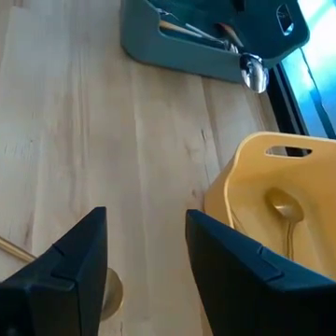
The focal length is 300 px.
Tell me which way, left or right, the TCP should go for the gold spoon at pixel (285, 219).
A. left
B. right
B
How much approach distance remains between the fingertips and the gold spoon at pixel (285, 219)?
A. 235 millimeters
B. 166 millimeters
B
